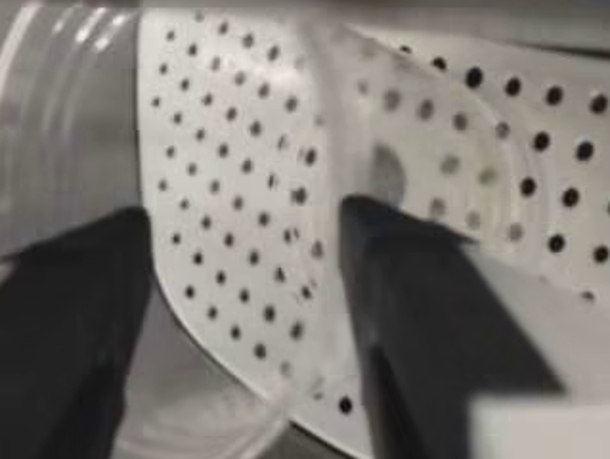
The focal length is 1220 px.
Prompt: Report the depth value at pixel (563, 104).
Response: 22.3 cm

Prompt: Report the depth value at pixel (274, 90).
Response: 27.0 cm

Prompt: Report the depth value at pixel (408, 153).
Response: 24.7 cm

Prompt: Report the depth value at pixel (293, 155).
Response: 26.7 cm

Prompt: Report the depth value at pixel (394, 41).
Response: 24.8 cm

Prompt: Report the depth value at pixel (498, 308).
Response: 8.5 cm

